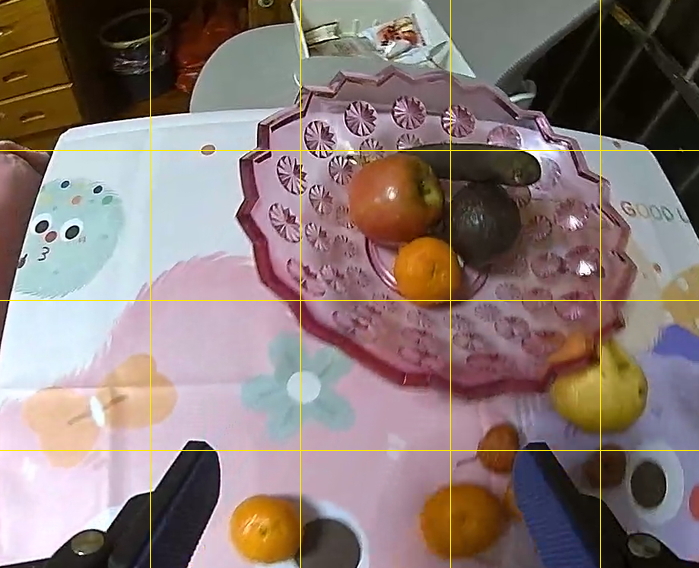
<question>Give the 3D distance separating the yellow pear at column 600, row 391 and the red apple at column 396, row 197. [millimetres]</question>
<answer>180 mm</answer>
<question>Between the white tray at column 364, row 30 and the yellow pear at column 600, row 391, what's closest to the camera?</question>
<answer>the yellow pear</answer>
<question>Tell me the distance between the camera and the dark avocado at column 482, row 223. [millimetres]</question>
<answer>307 mm</answer>
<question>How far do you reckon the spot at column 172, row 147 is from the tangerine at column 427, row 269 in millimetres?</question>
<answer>248 mm</answer>
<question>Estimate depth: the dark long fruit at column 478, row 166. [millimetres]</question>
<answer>314 mm</answer>
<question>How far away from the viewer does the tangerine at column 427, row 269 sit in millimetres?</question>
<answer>298 mm</answer>
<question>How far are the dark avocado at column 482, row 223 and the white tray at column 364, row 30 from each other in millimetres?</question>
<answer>655 mm</answer>
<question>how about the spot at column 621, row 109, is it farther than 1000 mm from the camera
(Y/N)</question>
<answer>N</answer>
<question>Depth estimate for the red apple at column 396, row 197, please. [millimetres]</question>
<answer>302 mm</answer>
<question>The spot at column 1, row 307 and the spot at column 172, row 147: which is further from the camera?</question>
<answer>the spot at column 1, row 307</answer>
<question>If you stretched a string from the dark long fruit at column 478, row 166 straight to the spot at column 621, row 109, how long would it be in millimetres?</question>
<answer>552 mm</answer>
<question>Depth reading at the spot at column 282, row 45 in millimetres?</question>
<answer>795 mm</answer>
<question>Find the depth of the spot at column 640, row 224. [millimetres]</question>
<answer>409 mm</answer>
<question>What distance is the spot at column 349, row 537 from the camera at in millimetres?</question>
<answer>247 mm</answer>
